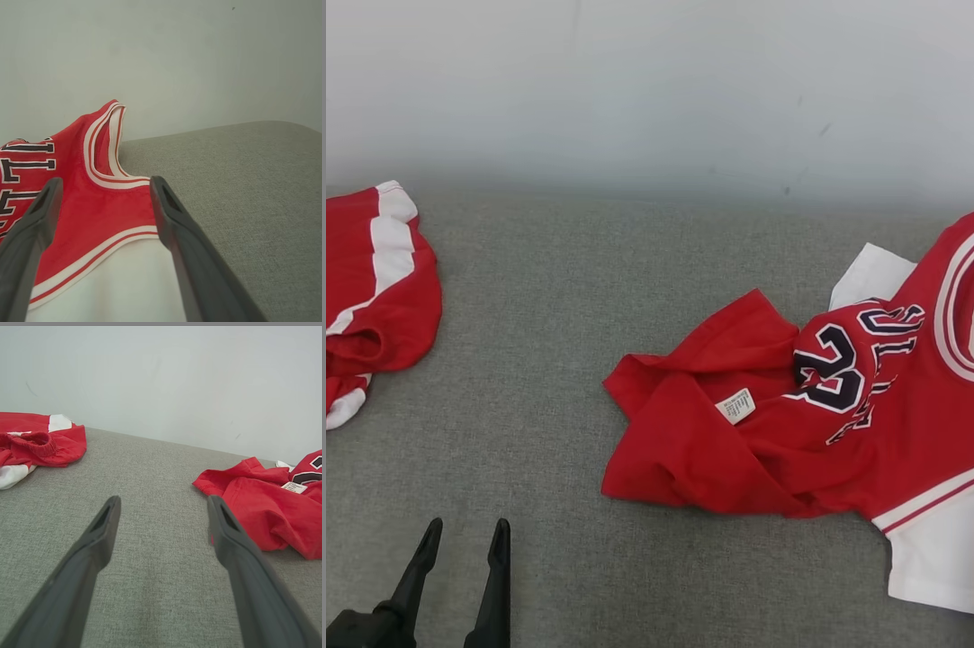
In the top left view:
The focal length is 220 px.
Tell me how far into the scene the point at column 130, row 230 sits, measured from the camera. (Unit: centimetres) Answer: about 20.0 centimetres
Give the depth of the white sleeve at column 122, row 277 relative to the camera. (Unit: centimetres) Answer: about 17.4 centimetres
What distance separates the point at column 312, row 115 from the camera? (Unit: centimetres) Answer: about 61.7 centimetres
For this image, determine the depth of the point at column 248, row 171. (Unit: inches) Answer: about 11.9 inches
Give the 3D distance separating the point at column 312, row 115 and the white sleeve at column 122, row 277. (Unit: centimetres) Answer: about 63.0 centimetres
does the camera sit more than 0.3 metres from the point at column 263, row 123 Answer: yes
